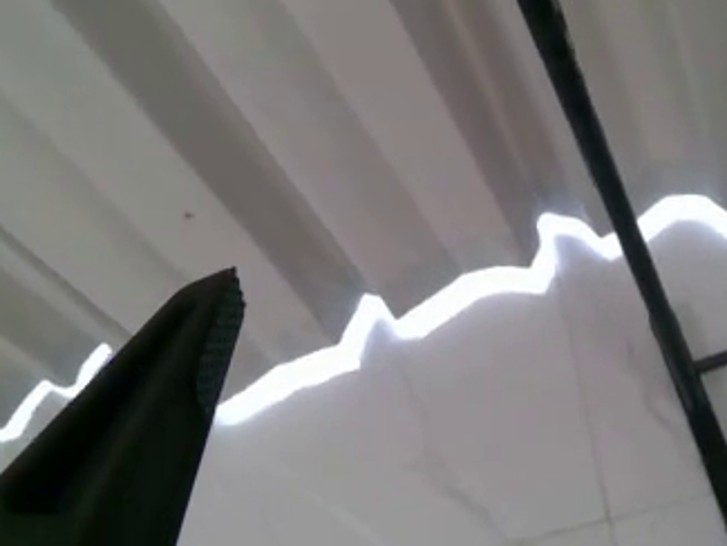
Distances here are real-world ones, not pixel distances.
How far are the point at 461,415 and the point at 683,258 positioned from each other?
428mm

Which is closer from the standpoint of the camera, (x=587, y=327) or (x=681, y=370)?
(x=681, y=370)

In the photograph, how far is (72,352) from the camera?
161.1 centimetres

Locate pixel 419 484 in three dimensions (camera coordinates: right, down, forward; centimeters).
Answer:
(8.6, 32.0, 107.7)

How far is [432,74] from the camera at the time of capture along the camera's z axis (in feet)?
3.365

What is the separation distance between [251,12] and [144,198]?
1.088ft

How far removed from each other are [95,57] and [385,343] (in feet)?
2.061

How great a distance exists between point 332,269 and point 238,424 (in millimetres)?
339

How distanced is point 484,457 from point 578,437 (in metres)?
0.145

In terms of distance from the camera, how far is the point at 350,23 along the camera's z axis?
97.8 cm

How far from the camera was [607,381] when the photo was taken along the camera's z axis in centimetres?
102.4

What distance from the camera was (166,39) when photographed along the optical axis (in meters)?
0.998

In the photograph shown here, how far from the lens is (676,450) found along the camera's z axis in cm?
90.6

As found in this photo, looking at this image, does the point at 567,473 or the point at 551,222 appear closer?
the point at 567,473

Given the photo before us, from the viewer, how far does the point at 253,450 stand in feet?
4.234

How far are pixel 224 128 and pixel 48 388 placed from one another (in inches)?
35.02

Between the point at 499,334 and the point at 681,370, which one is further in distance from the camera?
the point at 499,334

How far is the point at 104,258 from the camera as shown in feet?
4.009

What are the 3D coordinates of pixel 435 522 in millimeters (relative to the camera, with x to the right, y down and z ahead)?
(104, 360, 1022)

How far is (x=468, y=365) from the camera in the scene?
46.03 inches

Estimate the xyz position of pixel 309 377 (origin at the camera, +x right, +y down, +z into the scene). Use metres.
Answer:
(-0.094, 0.191, 1.334)
